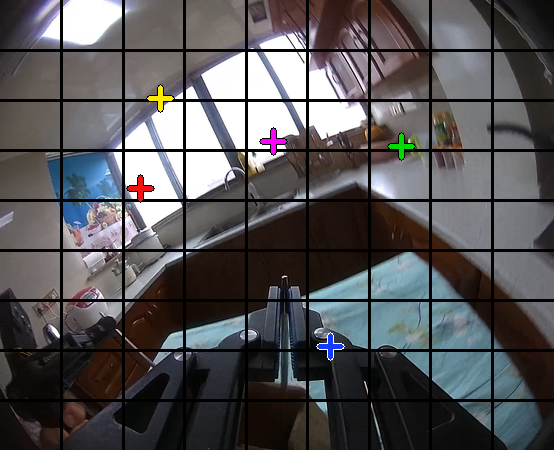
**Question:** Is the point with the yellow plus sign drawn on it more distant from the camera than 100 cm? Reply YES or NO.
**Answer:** YES

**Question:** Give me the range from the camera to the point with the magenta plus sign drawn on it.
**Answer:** 155.8 cm

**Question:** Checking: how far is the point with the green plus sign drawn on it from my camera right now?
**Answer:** 117.4 cm

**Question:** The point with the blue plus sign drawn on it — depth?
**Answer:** 6.9 cm

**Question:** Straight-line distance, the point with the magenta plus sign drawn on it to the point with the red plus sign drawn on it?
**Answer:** 135.4 cm

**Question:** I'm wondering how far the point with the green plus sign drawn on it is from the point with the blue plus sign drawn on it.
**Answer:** 150.3 cm

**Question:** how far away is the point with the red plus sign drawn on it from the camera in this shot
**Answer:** 171.3 cm

